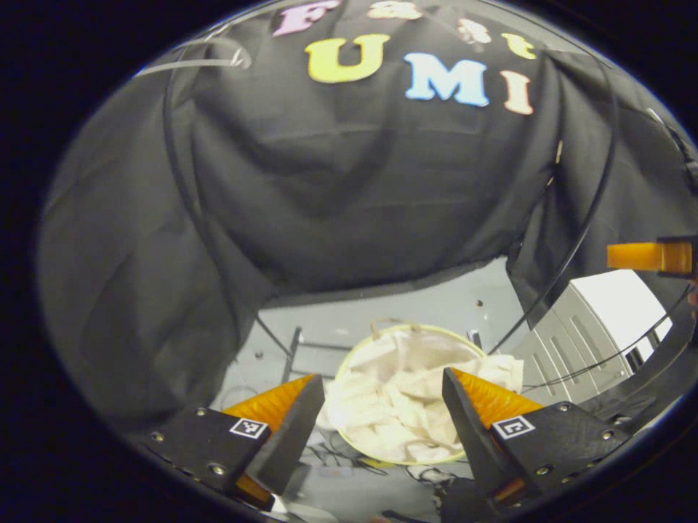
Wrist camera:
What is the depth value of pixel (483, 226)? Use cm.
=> That's 102.0 cm.
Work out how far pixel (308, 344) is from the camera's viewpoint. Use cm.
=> Roughly 106.1 cm from the viewpoint.
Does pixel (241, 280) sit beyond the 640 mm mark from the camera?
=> Yep
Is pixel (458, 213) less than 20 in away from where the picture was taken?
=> Nope
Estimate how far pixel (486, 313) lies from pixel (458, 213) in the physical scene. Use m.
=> Roughly 0.628 m.
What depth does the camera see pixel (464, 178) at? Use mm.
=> Maybe 829 mm.
